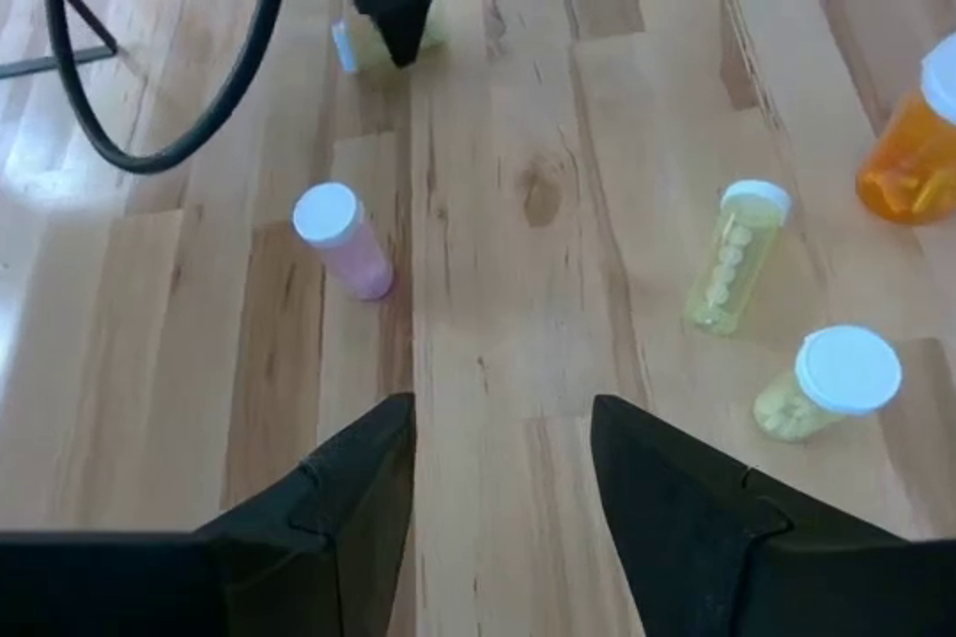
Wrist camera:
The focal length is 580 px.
- Which way — right or left — should the gripper move to line up with the small white cap at pixel (850, 370)?
- right
- Along the horizontal axis of the image, is the small white cap at pixel (850, 370) left or right of the small pink bottle at pixel (330, 218)?
- right
- To withdraw sideways from the orange bottle at pixel (951, 138), should the gripper move to the left or to the right?
- left
- Does the small white cap at pixel (850, 370) need to move down or up in the image so that it reaches the orange bottle at pixel (951, 138)?
- up
- On screen, relative to the small white cap at pixel (850, 370), is the small pink bottle at pixel (330, 218) up or down?
- up
